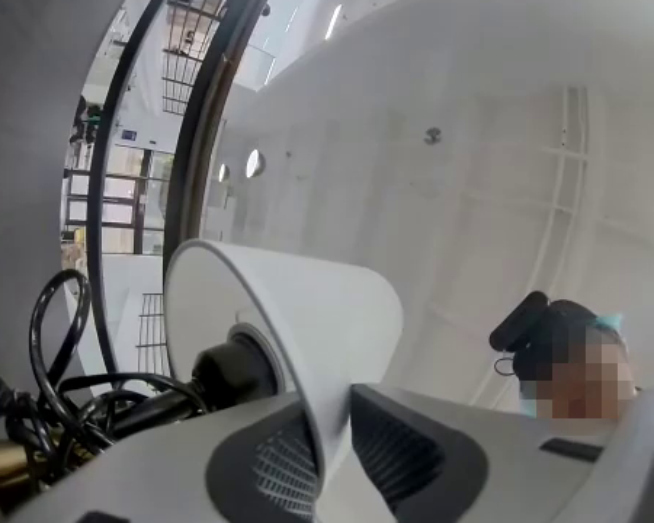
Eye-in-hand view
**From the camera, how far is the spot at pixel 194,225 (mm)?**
Approximately 488 mm.

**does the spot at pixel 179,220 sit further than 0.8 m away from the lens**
No

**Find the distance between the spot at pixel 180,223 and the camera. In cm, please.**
Depth: 46.2 cm.

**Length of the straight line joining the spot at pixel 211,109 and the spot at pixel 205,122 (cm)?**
3.6 cm or so.

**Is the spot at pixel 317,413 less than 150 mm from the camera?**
Yes

